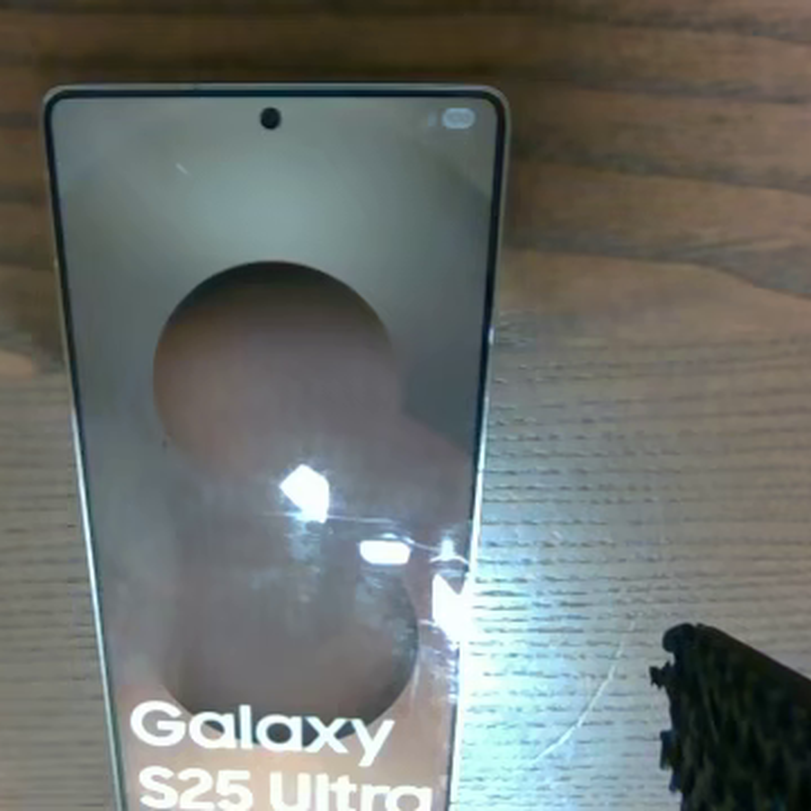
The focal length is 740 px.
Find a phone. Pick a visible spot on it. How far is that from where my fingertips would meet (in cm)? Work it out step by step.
Where the fingertips would meet: pixel (317, 665), depth ≈ 9.5 cm
Phone: pixel (278, 210), depth ≈ 12.3 cm
Ahead = object depth − fingertip depth = 12.3 − 9.5 = 2.8 cm
Right of the fingertips ≈ -0.7 cm
Down from the fingertips ≈ -6.7 cm
Straight-line distance = √(ahead² + right² + down²) = √(2.8² + (-0.7)² + (-6.7)²) = 7.3 cm
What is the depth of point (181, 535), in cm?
14.5
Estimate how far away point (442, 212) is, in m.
0.122
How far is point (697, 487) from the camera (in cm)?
14.9
